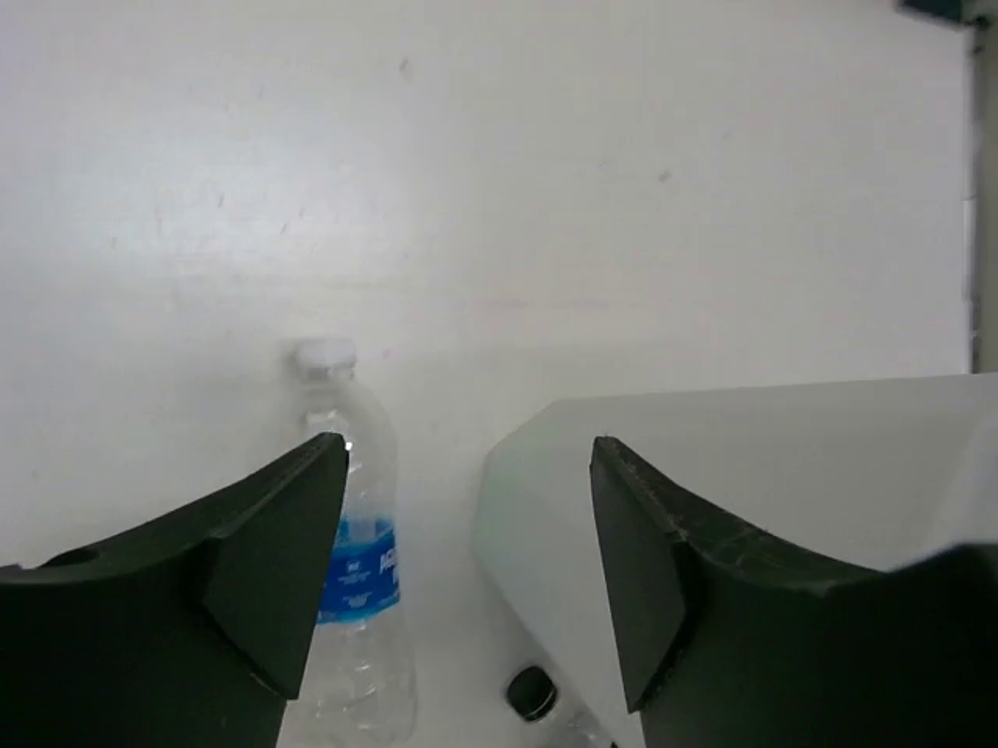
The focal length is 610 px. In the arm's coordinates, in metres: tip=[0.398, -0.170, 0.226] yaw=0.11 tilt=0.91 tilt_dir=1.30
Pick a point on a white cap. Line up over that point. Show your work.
White cap: pixel (320, 351)
Spot straight below the gripper: (312, 388)
Error right in the image ≈ 0.004 m
Error up in the image ≈ 0.022 m
Image right, in the arm's axes = (cos(yaw), sin(yaw)) = (cos(0.11), sin(0.11)) = (0.994, 0.110)
Image up, in the arm's axes = (-sin(yaw), cos(yaw)) = (-0.110, 0.994)
Move = error right × image right + error up × image up = 0.004 × (0.994, 0.110) + 0.022 × (-0.110, 0.994) = (0.002, 0.022) m
Target = tip + move = (0.398, -0.170) + (0.002, 0.022) = (0.400, -0.148) m
Distance to move = √(0.002² + 0.022²) = 0.022 m
Lined up already (within 0.02 m)? 0.022 ≥ 0.02, so no
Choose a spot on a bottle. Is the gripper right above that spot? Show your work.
Bottle: pixel (354, 702)
Spot straight below the gripper: (312, 388)
Error right in the image ≈ 0.021 m
Error up in the image ≈ -0.196 m
Image right, in the arm's axes = (cos(yaw), sin(yaw)) = (cos(0.11), sin(0.11)) = (0.994, 0.110)
Image up, in the arm's axes = (-sin(yaw), cos(yaw)) = (-0.110, 0.994)
Move = error right × image right + error up × image up = 0.021 × (0.994, 0.110) + (-0.196) × (-0.110, 0.994) = (0.042, -0.193) m
Target = tip + move = (0.398, -0.170) + (0.042, -0.193) = (0.440, -0.363) m
Distance to move = √(0.042² + (-0.193)²) = 0.198 m
Lined up (within 0.02 m)? 0.198 ≥ 0.02, so no
